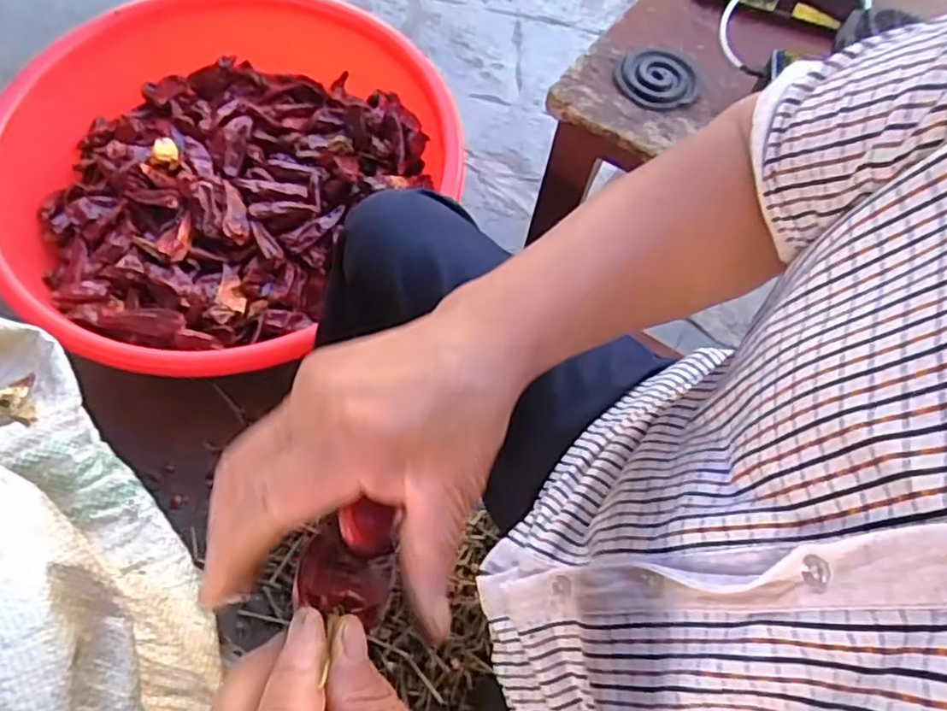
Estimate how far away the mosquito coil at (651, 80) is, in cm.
55.3
